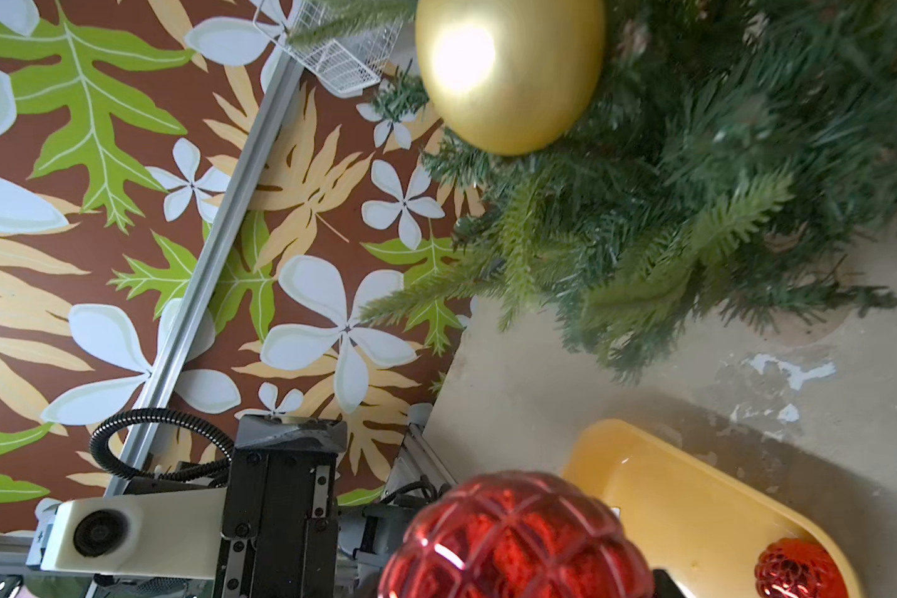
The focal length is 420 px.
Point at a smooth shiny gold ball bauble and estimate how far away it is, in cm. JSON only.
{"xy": [510, 41], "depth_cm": 11.3}
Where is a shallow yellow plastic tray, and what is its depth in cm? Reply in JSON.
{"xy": [698, 521], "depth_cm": 37.3}
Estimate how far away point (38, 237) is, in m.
0.520
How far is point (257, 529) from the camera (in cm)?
25.2
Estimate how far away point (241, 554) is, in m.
0.246
